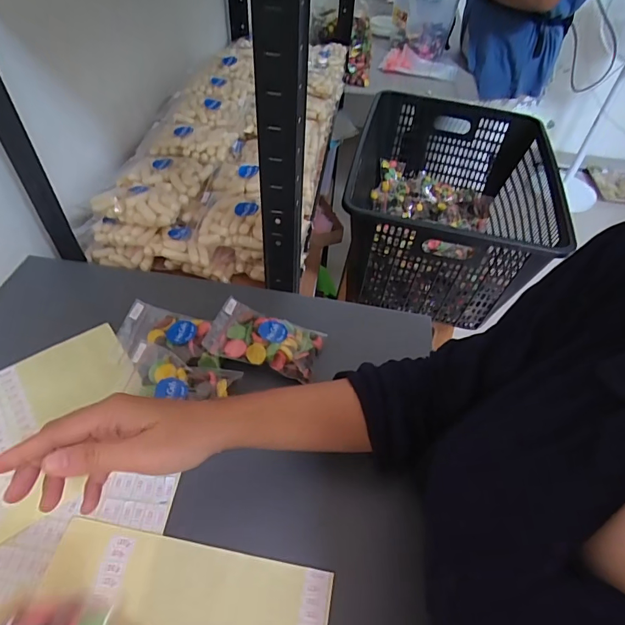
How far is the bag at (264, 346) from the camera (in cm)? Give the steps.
Edges: (211, 323), (313, 364)
Actual size ≈ 11.3 cm
Apparent size = √((313 - 211)² + (364 - 323)²) = 110 px
Focal length ≈ 430 px
Depth = focal length × actual size / apparent size = 430 × 11.3 / 110 = 44.2 cm
